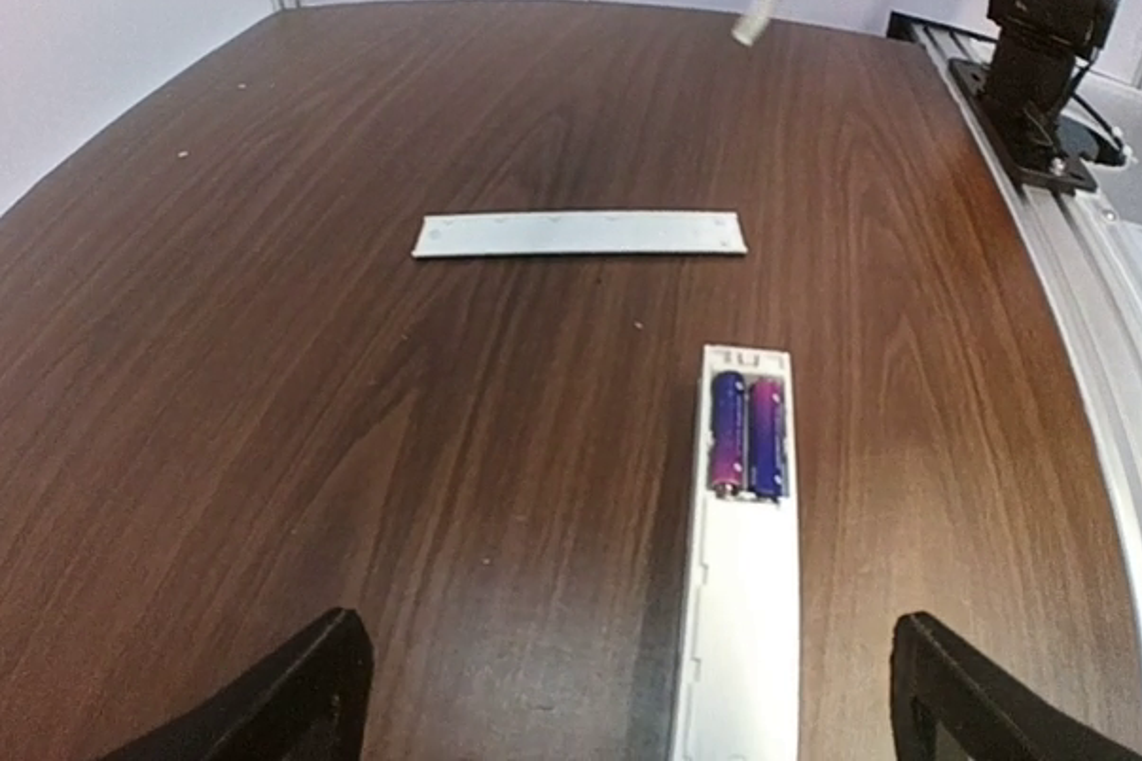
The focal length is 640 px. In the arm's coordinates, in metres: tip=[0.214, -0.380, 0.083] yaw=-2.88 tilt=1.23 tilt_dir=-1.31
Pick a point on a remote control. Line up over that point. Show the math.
Remote control: pixel (743, 612)
Going straight down, the gripper lands at: (629, 734)
Offset right in the image: about 0.028 m
Offset up in the image: about 0.028 m
Image right, in the arm's axes = (cos(yaw), sin(yaw)) = (cos(-2.88), sin(-2.88)) = (-0.966, -0.259)
Image up, in the arm's axes = (-sin(yaw), cos(yaw)) = (0.259, -0.966)
Move = offset right * image right + offset up * image up = 0.028 * (-0.966, -0.259) + 0.028 * (0.259, -0.966) = (-0.020, -0.034) m
New position = tip + move = (0.214, -0.380) + (-0.020, -0.034) = (0.194, -0.414) m
Distance to move = sqrt((-0.020)^2 + (-0.034)^2) = 0.039 m
Lined up before moving (within 0.02 m)? 0.039 >= 0.02, so no
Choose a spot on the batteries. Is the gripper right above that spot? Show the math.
Batteries: pixel (749, 438)
Going straight down, the gripper lands at: (629, 734)
Offset right in the image: about 0.036 m
Offset up in the image: about 0.085 m
Image right, in the arm's axes = (cos(yaw), sin(yaw)) = (cos(-2.88), sin(-2.88)) = (-0.966, -0.259)
Image up, in the arm's axes = (-sin(yaw), cos(yaw)) = (0.259, -0.966)
Move = offset right * image right + offset up * image up = 0.036 * (-0.966, -0.259) + 0.085 * (0.259, -0.966) = (-0.013, -0.091) m
New position = tip + move = (0.214, -0.380) + (-0.013, -0.091) = (0.201, -0.471) m
Distance to move = sqrt((-0.013)^2 + (-0.091)^2) = 0.092 m
Lined up (within 0.02 m)? 0.092 >= 0.02, so no
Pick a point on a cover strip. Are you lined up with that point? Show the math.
Cover strip: pixel (578, 231)
Going straight down, the gripper lands at: (629, 734)
Offset right in the image: about -0.024 m
Offset up in the image: about 0.209 m
Image right, in the arm's axes = (cos(yaw), sin(yaw)) = (cos(-2.88), sin(-2.88)) = (-0.966, -0.259)
Image up, in the arm's axes = (-sin(yaw), cos(yaw)) = (0.259, -0.966)
Move = offset right * image right + offset up * image up = -0.024 * (-0.966, -0.259) + 0.209 * (0.259, -0.966) = (0.077, -0.196) m
New position = tip + move = (0.214, -0.380) + (0.077, -0.196) = (0.291, -0.576) m
Distance to move = sqrt(0.077^2 + (-0.196)^2) = 0.211 m
Lined up (within 0.02 m)? 0.211 >= 0.02, so no
